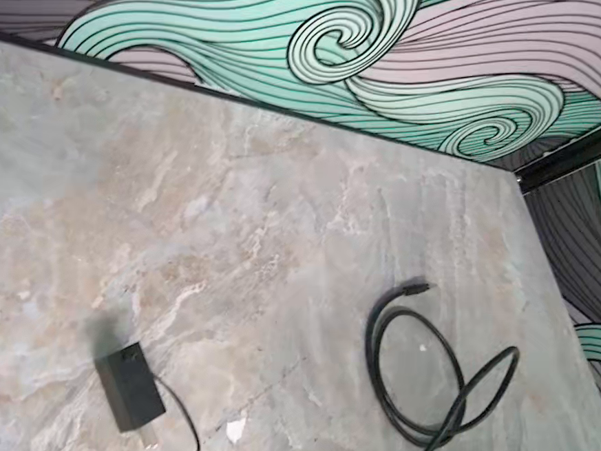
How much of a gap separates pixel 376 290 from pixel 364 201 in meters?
0.10

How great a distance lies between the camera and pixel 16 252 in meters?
0.30

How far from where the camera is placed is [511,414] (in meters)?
0.59

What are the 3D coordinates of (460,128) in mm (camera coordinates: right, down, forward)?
(211, -128, 730)

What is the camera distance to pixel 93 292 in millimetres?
331

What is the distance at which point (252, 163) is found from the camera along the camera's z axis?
48.6 cm

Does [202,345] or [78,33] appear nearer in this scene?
[202,345]

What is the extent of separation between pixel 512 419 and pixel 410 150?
320mm

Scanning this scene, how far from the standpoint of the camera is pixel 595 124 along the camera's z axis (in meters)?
0.80

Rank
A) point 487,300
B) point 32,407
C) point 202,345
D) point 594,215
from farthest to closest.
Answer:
point 594,215, point 487,300, point 202,345, point 32,407

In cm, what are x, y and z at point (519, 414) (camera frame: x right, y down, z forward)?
(23.2, 19.8, 59.5)

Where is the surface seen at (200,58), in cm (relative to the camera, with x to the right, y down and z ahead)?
(-10.9, -16.5, 48.1)

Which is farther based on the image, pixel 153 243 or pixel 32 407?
pixel 153 243

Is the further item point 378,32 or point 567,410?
point 567,410

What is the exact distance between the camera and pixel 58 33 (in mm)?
399

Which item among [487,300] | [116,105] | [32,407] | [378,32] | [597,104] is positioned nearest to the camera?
[32,407]

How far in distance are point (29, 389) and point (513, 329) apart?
576 millimetres

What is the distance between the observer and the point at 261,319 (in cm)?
42.0

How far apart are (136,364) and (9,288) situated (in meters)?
0.11

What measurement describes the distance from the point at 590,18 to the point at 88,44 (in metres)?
0.53

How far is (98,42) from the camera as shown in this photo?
0.42 m

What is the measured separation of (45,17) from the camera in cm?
38.2

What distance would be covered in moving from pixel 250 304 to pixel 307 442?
0.12m
